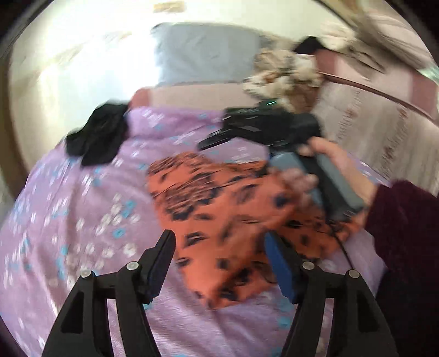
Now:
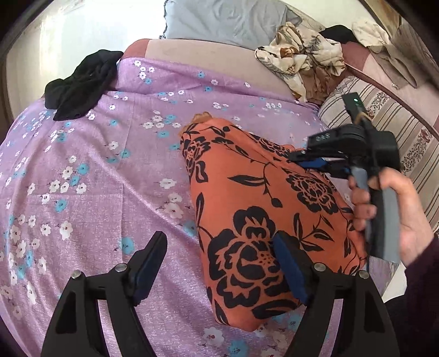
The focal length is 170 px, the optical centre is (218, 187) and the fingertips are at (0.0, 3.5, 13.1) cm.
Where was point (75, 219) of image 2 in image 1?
[137, 239]
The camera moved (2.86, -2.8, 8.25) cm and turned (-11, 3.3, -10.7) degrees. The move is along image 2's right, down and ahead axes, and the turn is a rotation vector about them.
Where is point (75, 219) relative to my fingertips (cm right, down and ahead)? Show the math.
In image 1: (137, 239)
Lens distortion: too large to triangulate
Estimated depth ~ 15.6 cm
Right of the camera ~ -18.1 cm
Down from the camera ~ 4.0 cm
Offset = (right, down, depth) - fingertips = (-18.1, 4.0, 15.6) - (0.0, 3.5, 13.1) = (-18.1, 0.5, 2.5) cm
Between the fingers? no
